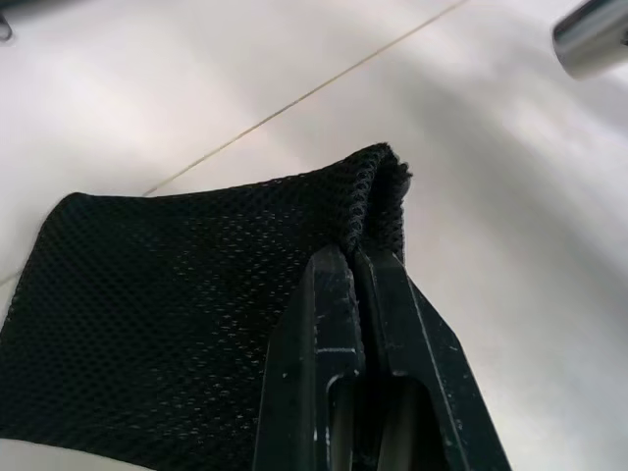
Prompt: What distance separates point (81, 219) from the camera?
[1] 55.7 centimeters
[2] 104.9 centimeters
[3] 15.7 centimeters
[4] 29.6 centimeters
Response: [3] 15.7 centimeters

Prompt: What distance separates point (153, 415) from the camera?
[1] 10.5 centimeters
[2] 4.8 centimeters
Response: [1] 10.5 centimeters

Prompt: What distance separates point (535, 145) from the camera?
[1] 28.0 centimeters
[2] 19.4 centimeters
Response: [1] 28.0 centimeters

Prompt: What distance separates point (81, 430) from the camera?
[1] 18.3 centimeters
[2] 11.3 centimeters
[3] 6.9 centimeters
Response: [2] 11.3 centimeters

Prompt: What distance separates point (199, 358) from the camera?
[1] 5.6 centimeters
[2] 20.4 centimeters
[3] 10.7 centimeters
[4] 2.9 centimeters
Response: [3] 10.7 centimeters

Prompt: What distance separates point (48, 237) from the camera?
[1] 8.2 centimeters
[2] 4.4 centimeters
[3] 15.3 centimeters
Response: [3] 15.3 centimeters

